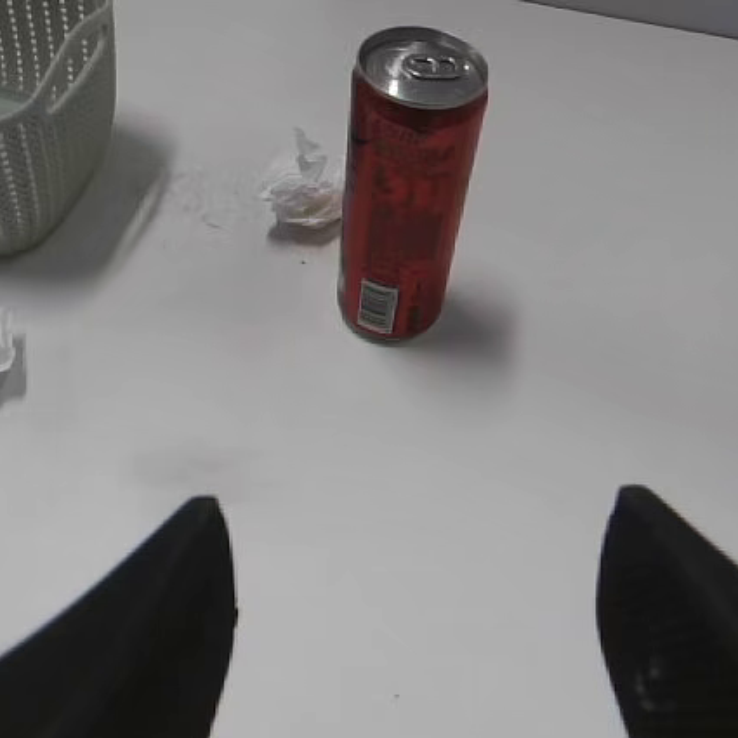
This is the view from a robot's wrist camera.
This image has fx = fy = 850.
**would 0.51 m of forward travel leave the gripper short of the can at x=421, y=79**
No

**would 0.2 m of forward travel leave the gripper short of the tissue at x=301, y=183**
Yes

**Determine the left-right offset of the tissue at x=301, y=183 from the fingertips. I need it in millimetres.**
Lining my fingers up with the tissue at x=301, y=183 takes a sideways move of 58 mm to the left.

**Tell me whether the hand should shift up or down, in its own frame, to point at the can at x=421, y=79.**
In the tool frame, the vertical direction toward the can at x=421, y=79 is up.

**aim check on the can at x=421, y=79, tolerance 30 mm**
No

